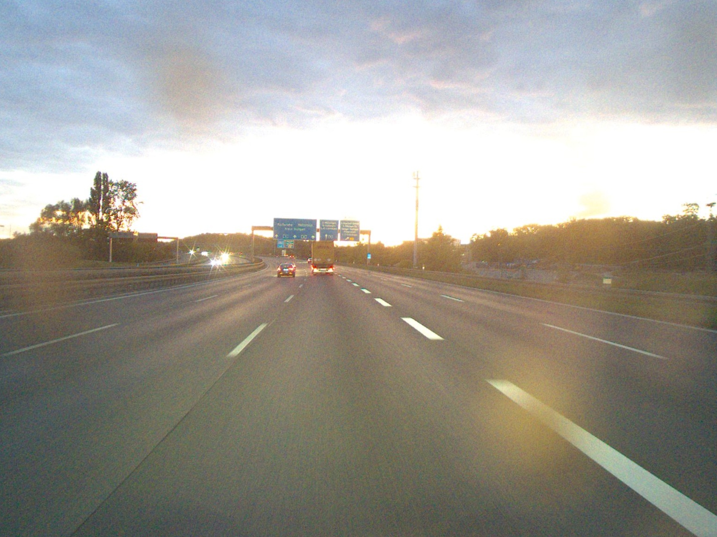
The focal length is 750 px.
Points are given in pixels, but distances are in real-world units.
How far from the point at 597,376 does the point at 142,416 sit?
6086 mm

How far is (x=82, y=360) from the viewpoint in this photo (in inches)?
458

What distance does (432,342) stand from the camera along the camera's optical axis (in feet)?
47.1

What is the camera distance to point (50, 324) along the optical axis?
18502mm

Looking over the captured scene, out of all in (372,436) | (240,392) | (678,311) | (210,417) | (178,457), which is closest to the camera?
(178,457)

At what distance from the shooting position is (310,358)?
11960 millimetres

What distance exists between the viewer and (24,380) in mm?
9577

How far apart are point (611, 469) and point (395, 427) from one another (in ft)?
6.37

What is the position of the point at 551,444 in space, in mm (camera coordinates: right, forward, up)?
(1640, 6447, -1425)

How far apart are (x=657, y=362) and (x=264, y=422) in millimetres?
7225

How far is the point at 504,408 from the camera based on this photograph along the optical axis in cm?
797

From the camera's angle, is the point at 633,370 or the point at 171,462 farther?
the point at 633,370

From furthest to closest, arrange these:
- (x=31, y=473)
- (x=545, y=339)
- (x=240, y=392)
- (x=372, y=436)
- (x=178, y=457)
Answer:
(x=545, y=339) → (x=240, y=392) → (x=372, y=436) → (x=178, y=457) → (x=31, y=473)

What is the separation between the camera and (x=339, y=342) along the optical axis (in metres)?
14.2

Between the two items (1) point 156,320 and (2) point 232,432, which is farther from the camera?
(1) point 156,320

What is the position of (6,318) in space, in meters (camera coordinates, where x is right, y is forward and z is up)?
(-9.49, 20.09, -1.30)

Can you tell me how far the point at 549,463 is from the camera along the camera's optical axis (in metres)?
5.82

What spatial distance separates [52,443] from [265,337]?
8957mm

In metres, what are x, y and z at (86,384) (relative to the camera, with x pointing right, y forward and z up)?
(-3.40, 9.35, -1.38)

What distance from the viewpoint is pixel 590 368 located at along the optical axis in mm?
11128

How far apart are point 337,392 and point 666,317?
15543mm

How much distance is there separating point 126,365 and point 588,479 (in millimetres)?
7605

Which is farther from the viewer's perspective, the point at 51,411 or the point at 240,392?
the point at 240,392
